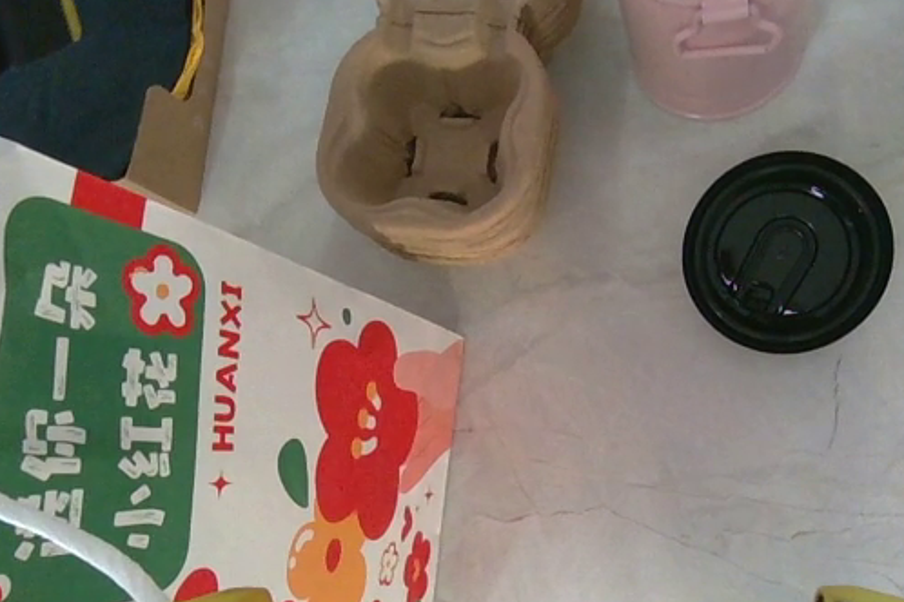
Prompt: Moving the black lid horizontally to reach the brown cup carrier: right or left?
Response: Left.

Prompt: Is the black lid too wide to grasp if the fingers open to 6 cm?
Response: Yep.

